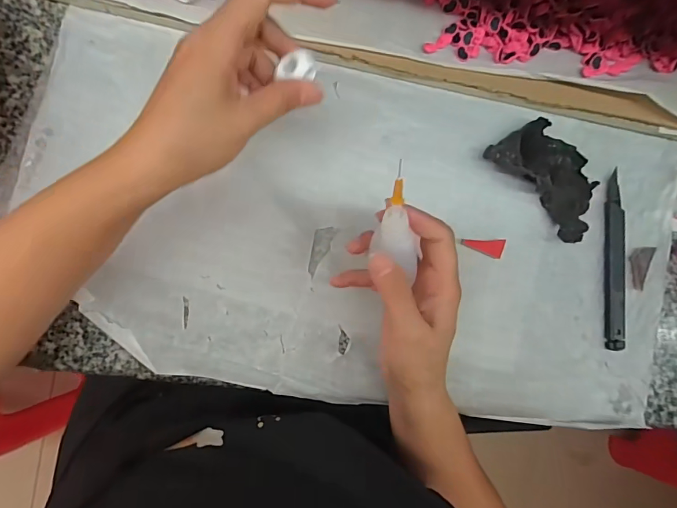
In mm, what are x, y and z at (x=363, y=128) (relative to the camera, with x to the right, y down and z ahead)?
(20, -100, 328)

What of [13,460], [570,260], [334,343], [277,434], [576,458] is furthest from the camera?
[576,458]

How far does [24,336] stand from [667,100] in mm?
478

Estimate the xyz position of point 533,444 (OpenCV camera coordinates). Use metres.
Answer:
(0.665, 0.651, 1.408)

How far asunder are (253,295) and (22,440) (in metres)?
0.625

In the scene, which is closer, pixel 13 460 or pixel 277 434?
pixel 277 434

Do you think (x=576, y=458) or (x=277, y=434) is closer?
(x=277, y=434)

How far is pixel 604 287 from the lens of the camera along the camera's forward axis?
1.151 feet

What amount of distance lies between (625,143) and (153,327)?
1.385ft

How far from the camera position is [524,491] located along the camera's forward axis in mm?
1467

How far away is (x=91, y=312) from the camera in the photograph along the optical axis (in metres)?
0.291

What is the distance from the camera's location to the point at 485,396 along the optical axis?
0.335 m

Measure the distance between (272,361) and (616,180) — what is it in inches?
12.81

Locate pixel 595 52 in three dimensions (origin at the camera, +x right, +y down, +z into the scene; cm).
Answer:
(20.5, -16.1, 33.0)

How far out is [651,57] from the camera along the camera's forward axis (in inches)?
13.41

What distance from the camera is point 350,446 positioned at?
276mm

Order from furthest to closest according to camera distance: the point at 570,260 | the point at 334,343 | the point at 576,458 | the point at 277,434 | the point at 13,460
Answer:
the point at 576,458, the point at 13,460, the point at 570,260, the point at 334,343, the point at 277,434

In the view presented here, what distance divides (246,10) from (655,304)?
0.388m

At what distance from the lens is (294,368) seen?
0.312 meters

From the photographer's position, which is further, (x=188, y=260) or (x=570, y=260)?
(x=570, y=260)

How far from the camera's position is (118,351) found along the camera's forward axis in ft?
0.973

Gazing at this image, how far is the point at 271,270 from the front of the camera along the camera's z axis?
0.311m

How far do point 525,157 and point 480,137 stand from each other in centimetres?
3.9
